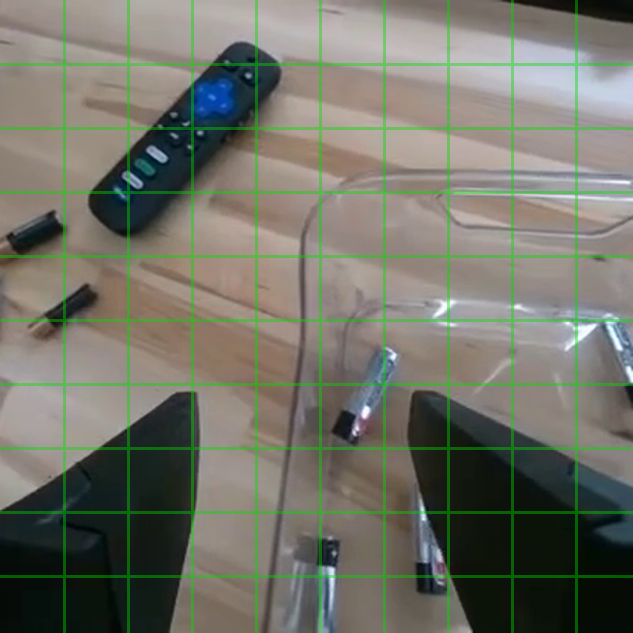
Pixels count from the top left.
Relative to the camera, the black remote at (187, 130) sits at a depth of 13.1in.
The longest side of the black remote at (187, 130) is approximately 5.6in.
